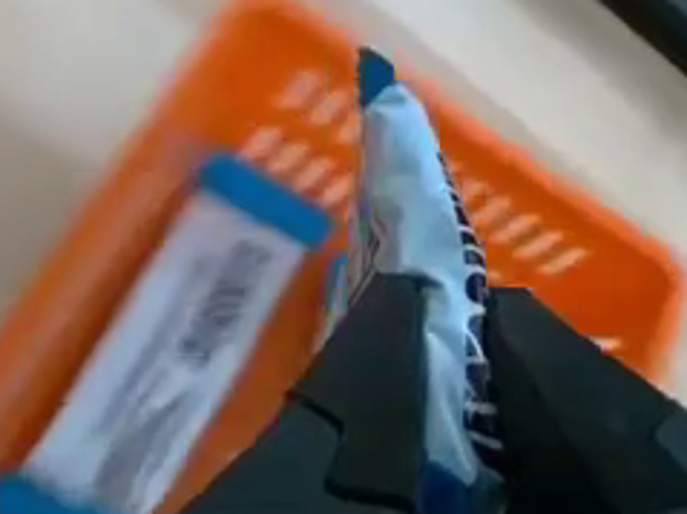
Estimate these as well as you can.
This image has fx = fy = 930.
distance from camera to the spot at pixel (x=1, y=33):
9 inches.
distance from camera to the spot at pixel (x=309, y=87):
8 inches.
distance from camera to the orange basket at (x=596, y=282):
8 inches.
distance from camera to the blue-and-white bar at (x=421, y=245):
4 inches.
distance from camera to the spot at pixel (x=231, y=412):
8 inches.
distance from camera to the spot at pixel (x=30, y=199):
8 inches.
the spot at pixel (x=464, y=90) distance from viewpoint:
10 inches.
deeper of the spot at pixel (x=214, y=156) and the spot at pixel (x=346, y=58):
The spot at pixel (x=214, y=156).
